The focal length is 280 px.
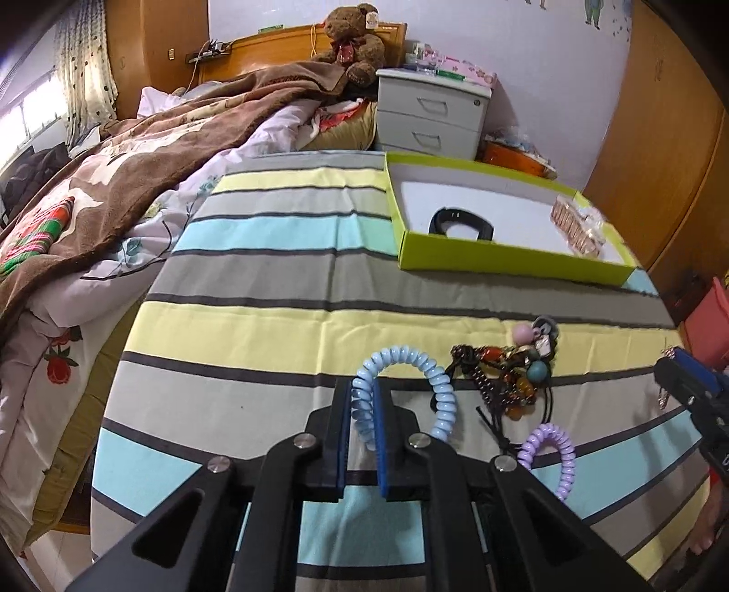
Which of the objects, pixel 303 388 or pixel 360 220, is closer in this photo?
pixel 303 388

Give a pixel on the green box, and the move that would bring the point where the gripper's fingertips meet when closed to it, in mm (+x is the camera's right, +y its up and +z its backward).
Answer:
[510, 264], offset (117, 73, -62)

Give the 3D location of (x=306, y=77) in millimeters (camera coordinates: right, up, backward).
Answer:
(-196, 857, -734)

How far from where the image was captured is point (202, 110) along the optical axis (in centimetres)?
72.6

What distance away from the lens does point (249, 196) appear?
0.851 feet

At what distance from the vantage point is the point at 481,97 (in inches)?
25.29

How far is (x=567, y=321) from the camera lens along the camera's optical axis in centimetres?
18.0

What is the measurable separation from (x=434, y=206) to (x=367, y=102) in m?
0.916

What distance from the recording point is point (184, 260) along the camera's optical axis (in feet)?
0.656

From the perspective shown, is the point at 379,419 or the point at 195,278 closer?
the point at 379,419

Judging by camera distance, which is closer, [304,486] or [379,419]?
[304,486]

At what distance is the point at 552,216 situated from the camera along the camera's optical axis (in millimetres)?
262

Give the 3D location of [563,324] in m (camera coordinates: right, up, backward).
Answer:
(0.161, -0.008, -0.179)

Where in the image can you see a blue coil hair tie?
(406, 391)

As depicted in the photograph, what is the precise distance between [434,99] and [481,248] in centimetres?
87.7

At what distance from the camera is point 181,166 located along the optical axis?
1.385ft

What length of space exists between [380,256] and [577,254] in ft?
0.715

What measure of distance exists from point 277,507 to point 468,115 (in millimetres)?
1042

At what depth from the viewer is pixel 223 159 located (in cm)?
43.6
